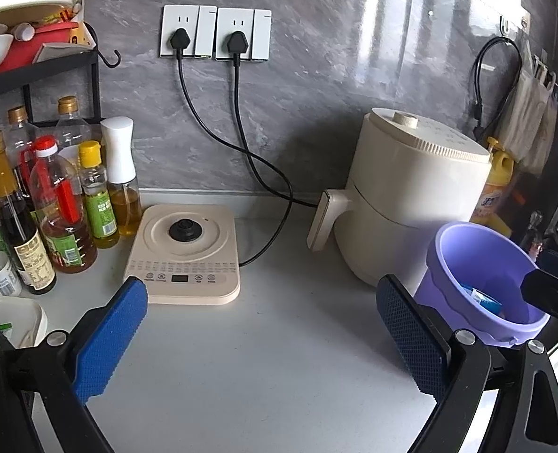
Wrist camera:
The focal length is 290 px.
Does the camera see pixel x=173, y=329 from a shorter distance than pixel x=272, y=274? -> yes
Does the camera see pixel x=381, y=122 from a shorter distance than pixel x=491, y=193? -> yes
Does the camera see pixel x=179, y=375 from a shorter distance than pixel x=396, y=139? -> yes
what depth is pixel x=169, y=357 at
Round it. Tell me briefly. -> It's roughly 31 cm from the lens.
